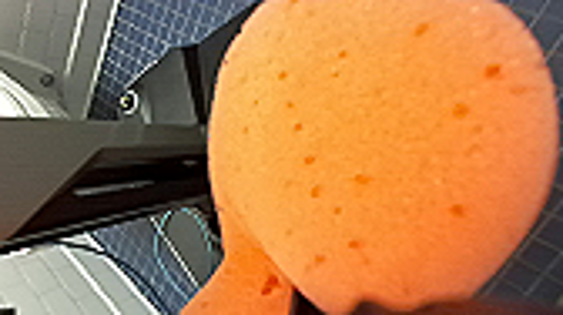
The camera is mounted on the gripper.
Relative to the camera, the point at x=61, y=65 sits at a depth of 108 cm.
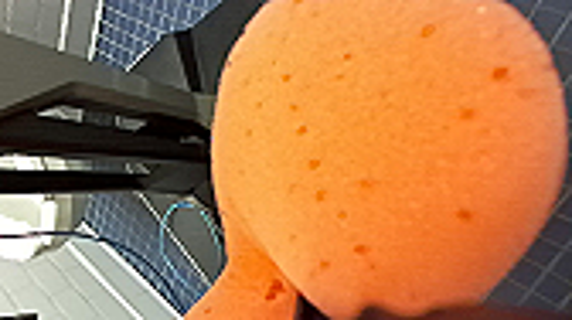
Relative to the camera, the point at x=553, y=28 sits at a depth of 49 cm.
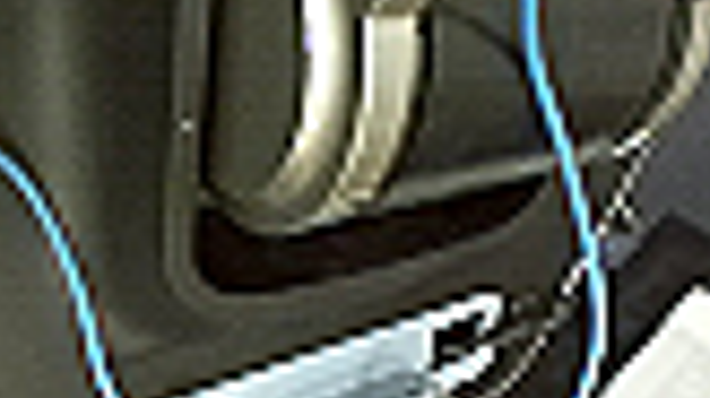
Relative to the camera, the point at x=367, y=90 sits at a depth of 20 cm.
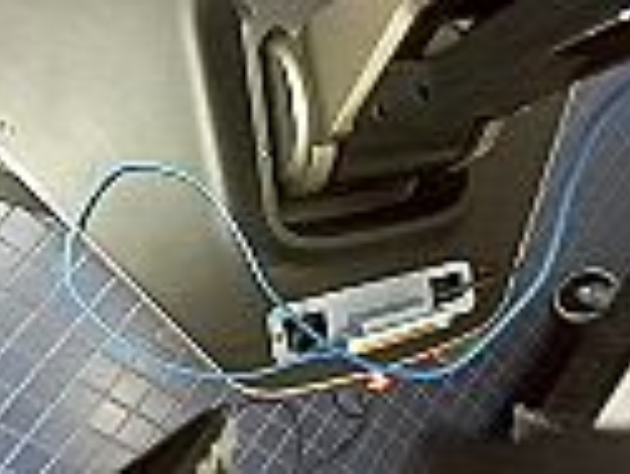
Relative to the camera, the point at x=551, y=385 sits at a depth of 108 cm.
